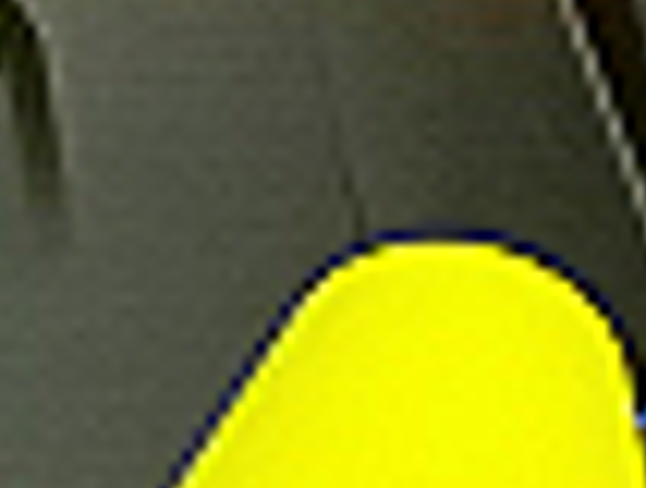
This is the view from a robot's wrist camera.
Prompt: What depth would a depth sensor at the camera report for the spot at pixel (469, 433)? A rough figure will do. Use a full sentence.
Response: Seen from the camera, the spot at pixel (469, 433) lies at a depth of 133 mm.

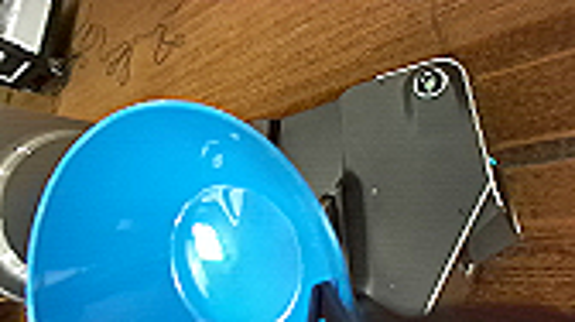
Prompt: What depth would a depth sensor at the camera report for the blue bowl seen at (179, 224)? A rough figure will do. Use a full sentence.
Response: Seen from the camera, the blue bowl seen at (179, 224) lies at a depth of 194 mm.

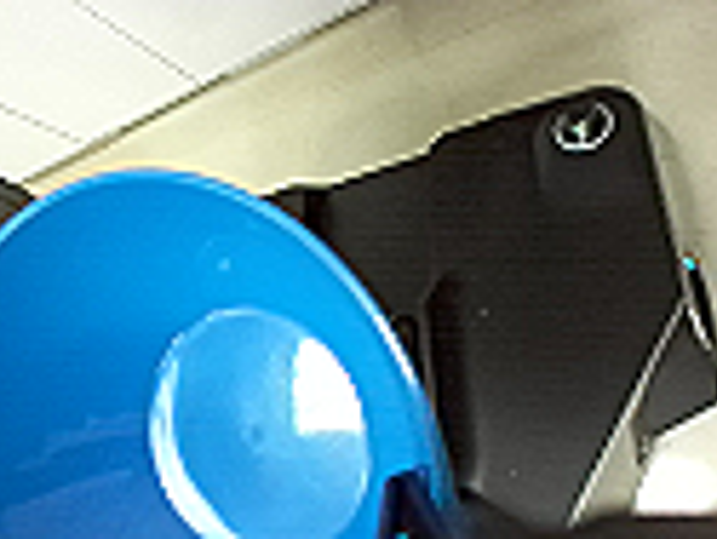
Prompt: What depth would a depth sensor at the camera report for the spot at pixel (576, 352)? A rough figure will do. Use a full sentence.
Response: Seen from the camera, the spot at pixel (576, 352) lies at a depth of 466 mm.

